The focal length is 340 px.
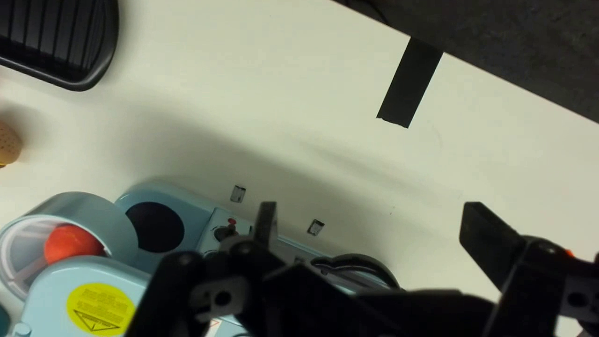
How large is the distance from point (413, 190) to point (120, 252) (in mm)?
405

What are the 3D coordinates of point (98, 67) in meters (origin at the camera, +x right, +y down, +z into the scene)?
(-0.257, -0.130, 0.438)

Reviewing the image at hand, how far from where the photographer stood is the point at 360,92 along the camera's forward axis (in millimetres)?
473

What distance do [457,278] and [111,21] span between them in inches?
25.76

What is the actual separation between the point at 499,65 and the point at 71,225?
1.361 metres

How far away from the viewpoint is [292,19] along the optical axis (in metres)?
0.437

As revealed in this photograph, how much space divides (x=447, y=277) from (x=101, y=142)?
59.7 cm

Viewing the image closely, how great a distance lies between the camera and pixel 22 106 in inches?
18.44

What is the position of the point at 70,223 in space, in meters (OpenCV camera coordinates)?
(-0.211, 0.049, 0.316)

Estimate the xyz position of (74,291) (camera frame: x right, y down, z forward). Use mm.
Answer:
(-213, 116, 325)

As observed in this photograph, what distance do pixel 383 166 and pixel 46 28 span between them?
0.483m

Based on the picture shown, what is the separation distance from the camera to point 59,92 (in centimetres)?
46.3

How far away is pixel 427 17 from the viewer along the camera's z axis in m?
1.171

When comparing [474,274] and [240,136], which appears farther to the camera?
[474,274]

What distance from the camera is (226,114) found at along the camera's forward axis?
47.8 cm

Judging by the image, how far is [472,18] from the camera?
1.172 meters

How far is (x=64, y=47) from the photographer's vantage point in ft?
1.440

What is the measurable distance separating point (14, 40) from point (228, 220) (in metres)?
0.354

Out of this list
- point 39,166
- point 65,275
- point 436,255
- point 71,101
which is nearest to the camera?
point 65,275

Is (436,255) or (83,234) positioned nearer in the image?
(83,234)

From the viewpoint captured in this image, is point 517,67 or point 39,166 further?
point 517,67

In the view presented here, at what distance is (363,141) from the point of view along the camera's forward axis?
19.62 inches

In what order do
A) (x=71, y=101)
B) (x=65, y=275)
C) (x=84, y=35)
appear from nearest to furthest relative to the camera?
(x=65, y=275)
(x=84, y=35)
(x=71, y=101)
